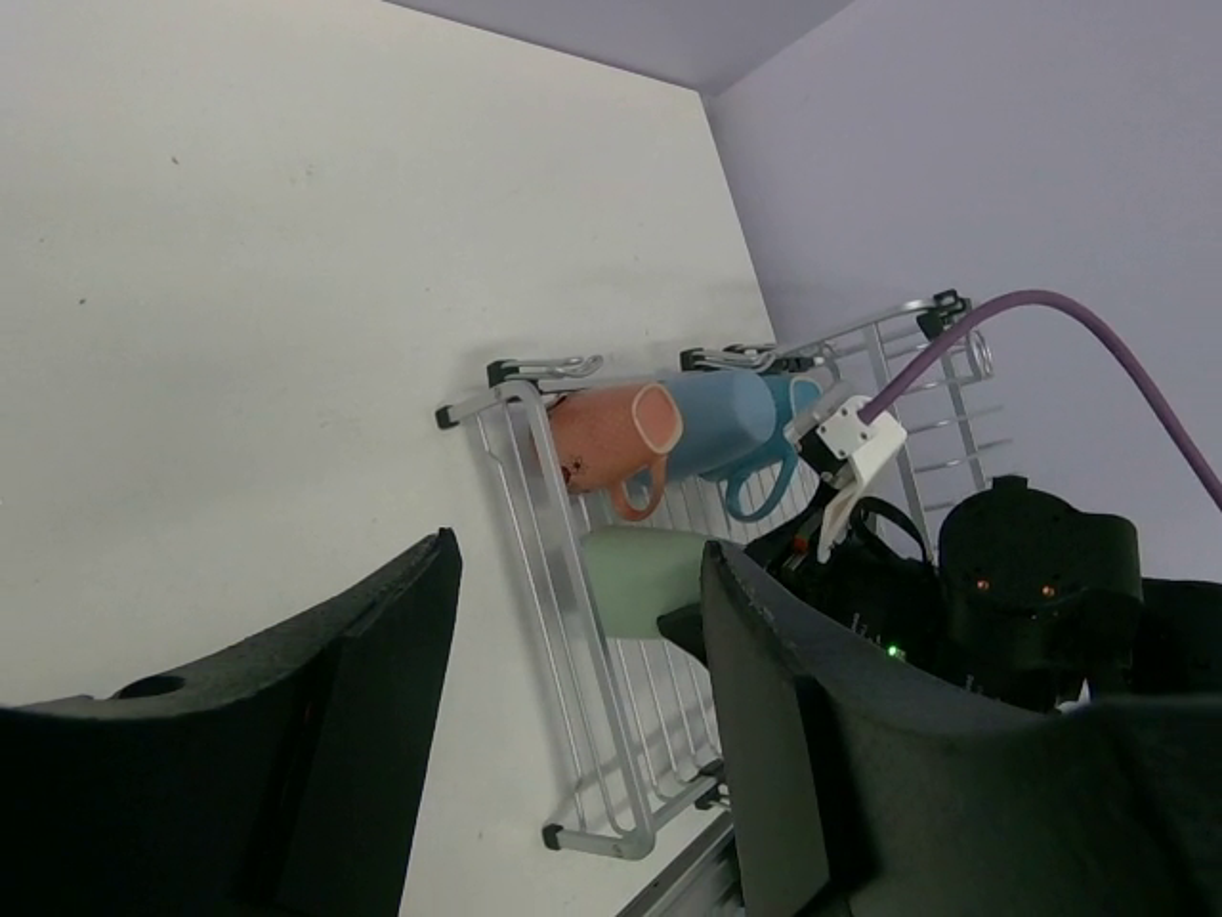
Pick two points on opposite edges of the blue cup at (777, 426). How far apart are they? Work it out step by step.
Physical size ≈ 12.9 cm
Endpoints: (727, 511), (808, 377)
Size in the image = sqrt((808 - 727)^2 + (511 - 377)^2) = 157 px
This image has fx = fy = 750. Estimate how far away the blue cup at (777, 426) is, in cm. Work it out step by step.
Depth = focal length * physical size / size in the image = 750 * 12.9 / 157 = 61.6 cm
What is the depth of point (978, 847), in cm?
4.8
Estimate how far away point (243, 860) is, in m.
0.07
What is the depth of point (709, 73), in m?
0.84
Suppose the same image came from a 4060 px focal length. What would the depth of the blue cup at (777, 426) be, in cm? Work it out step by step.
Depth = focal length * physical size / size in the image = 4060 * 12.9 / 157 = 333.6 cm
